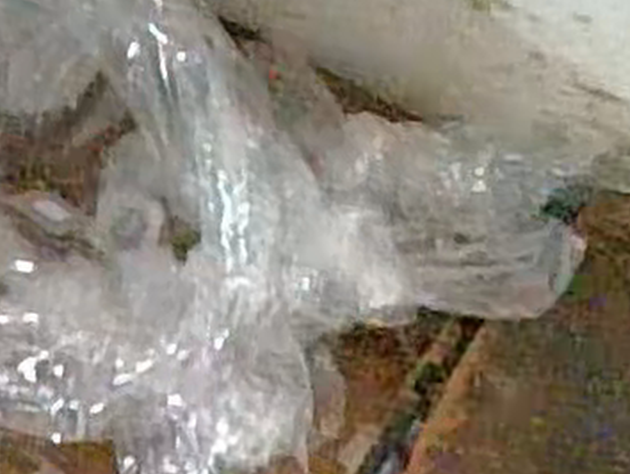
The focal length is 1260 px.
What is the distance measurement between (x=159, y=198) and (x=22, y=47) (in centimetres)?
7.7

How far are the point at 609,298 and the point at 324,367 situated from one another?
0.11 metres

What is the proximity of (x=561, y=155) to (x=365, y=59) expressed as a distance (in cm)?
8.4

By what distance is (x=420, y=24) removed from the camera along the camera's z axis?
479 millimetres

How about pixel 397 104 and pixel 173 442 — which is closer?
pixel 173 442

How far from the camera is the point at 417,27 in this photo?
480 millimetres

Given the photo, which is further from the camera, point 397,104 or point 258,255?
point 397,104

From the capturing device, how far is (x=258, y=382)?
0.46m

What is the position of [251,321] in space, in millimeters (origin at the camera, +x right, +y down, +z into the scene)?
(-23, 31, 458)

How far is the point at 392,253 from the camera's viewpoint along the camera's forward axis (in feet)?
1.54

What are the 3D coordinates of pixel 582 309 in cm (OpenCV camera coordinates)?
(9.8, 2.6, 47.2)

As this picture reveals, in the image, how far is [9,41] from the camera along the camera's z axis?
461 mm

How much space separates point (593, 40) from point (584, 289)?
0.09m

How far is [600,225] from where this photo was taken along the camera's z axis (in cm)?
48.2

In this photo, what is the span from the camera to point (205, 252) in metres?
0.46

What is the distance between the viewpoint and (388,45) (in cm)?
48.7

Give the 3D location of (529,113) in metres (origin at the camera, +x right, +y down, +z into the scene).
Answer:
(0.081, -0.047, 0.486)

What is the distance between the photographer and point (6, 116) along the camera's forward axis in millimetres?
464

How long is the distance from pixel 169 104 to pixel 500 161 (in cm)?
13.0

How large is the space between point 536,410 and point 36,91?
0.22m
